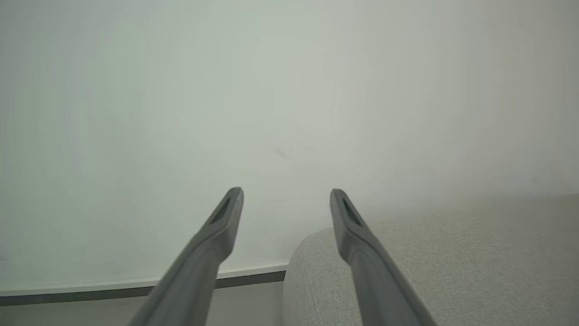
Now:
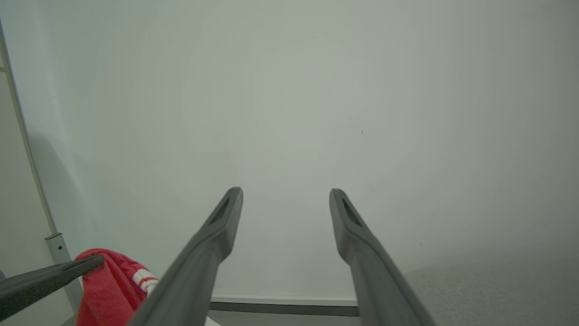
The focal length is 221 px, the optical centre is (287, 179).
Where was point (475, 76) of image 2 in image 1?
[377, 45]
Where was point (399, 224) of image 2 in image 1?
[306, 192]
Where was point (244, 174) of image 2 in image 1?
[130, 137]
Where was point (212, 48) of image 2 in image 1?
out of view
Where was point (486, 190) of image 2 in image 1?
[382, 159]
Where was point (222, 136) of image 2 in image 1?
[95, 88]
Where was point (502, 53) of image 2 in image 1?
[403, 24]
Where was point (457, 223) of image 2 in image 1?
[357, 189]
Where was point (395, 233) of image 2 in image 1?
[303, 201]
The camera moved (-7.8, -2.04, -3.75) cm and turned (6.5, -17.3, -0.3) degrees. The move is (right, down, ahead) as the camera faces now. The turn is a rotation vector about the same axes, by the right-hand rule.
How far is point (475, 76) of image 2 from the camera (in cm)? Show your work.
Match in image 1: (377, 45)
Lens distortion: too large to triangulate
Depth by eye: about 50.9 cm
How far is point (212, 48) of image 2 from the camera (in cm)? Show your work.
Match in image 1: out of view, so can't triangulate
Depth by eye: about 61.3 cm
